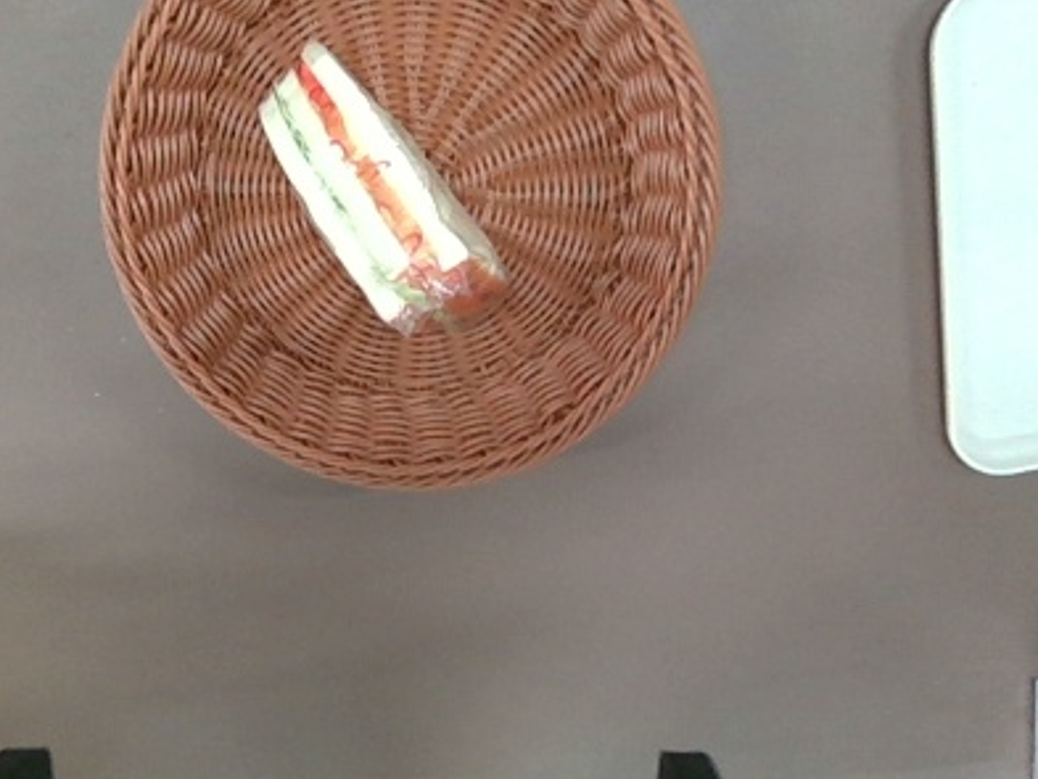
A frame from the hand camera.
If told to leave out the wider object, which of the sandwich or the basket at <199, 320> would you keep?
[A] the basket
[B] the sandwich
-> B
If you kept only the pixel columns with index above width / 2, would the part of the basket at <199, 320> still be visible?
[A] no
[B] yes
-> A
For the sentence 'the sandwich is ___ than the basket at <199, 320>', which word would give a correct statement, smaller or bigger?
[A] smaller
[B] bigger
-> A
